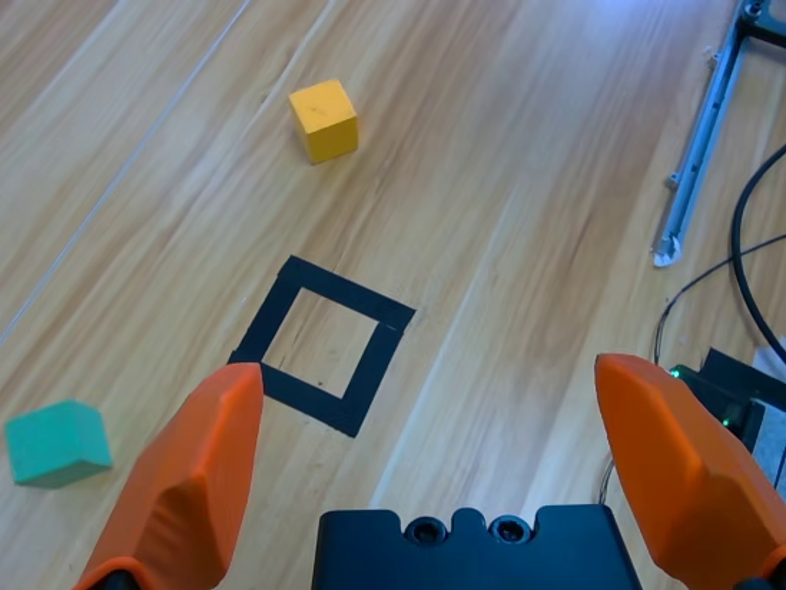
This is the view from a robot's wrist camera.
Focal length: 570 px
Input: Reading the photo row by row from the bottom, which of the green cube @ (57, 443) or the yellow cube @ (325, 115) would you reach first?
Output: the green cube
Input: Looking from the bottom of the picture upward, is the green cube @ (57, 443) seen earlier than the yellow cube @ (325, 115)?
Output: yes
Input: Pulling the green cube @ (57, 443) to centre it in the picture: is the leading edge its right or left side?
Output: right
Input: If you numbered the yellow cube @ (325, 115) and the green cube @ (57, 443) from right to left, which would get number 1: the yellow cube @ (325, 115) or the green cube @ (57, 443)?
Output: the yellow cube
